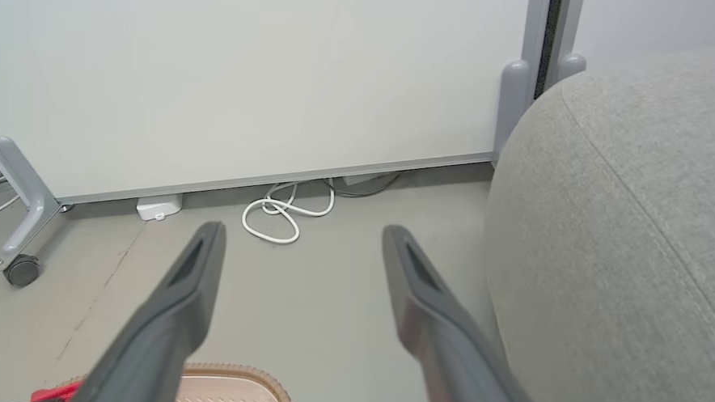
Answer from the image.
Tell me the distance from the viewpoint to the spot at pixel (549, 352).
Somewhere near 280 mm.
Which one's further back, the spot at pixel (399, 2) or the spot at pixel (662, 341)?
The spot at pixel (399, 2), it's more distant.
Give me the range from the camera to the spot at pixel (582, 287).
The spot at pixel (582, 287) sits about 250 mm away.
When you look at this photo, can you tell me which of the two, the spot at pixel (371, 36) or the spot at pixel (488, 225), is positioned farther away from the camera that took it?
Farther: the spot at pixel (371, 36)
